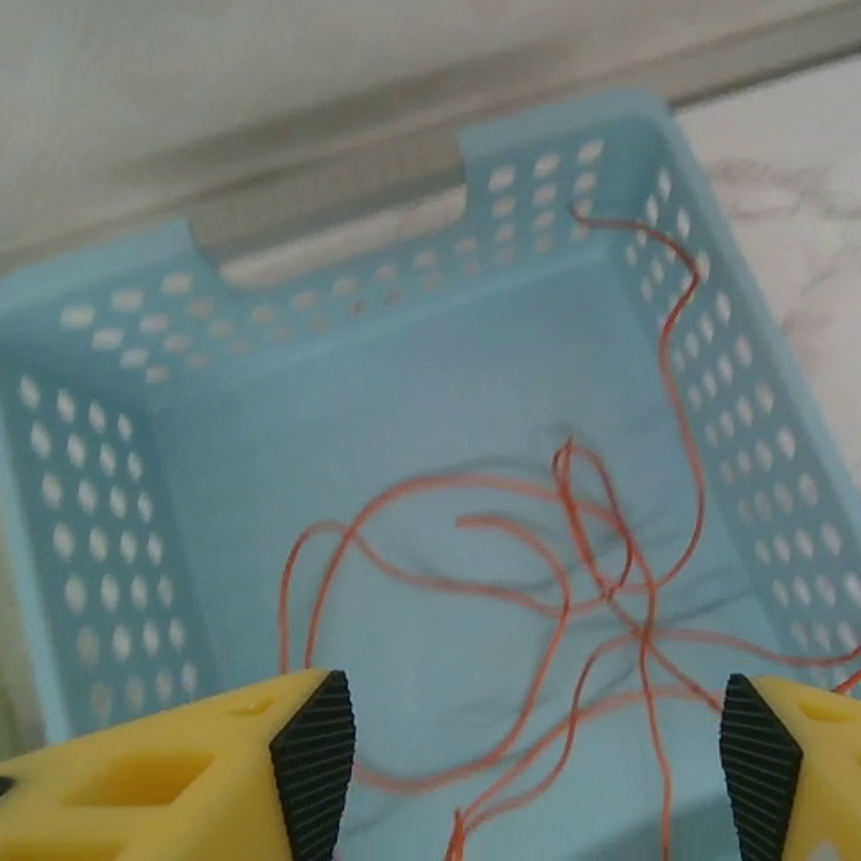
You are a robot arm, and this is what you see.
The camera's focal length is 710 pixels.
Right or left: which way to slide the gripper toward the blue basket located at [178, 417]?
Hmm, left.
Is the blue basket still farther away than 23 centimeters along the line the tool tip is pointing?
No.
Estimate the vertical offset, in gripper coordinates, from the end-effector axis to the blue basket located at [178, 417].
Move the gripper 3.6 centimeters down.
